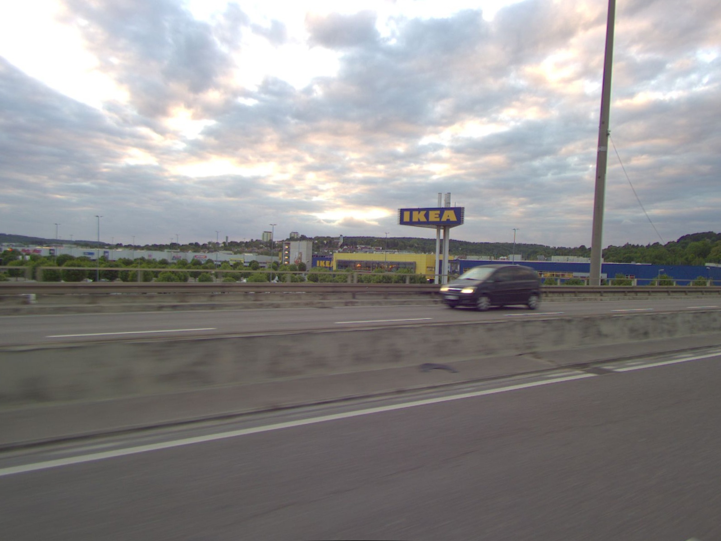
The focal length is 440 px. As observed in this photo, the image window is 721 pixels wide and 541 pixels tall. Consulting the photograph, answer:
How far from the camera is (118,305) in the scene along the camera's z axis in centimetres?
1236

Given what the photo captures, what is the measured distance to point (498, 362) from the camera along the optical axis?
7008 mm

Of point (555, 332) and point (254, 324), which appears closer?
point (555, 332)

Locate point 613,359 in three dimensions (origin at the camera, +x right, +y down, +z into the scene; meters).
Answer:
(4.48, 1.52, 7.83)

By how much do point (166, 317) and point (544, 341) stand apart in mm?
8984

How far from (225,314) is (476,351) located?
7644 millimetres

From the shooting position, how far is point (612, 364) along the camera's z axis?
7544 mm

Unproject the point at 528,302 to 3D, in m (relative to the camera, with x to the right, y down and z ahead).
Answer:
(6.26, 1.15, 16.47)

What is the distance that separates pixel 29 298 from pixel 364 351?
10633 millimetres

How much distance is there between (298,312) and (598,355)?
8.26 meters

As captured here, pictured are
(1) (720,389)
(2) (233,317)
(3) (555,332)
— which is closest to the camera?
(1) (720,389)

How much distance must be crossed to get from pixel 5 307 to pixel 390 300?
458 inches

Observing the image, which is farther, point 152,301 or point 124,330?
point 152,301

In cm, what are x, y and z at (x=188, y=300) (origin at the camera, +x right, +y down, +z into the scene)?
(-537, 90, 1386)

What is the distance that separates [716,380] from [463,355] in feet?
11.9

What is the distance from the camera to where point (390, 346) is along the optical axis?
637 cm

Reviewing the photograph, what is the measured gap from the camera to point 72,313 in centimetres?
1180

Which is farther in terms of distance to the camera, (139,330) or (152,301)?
(152,301)

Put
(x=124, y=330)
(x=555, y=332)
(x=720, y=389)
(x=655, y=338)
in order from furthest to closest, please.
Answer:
1. (x=655, y=338)
2. (x=124, y=330)
3. (x=555, y=332)
4. (x=720, y=389)

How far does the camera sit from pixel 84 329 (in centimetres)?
885

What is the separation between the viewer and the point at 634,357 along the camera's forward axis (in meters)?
8.18

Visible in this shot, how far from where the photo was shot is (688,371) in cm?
703

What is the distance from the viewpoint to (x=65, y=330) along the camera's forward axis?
29.0 ft
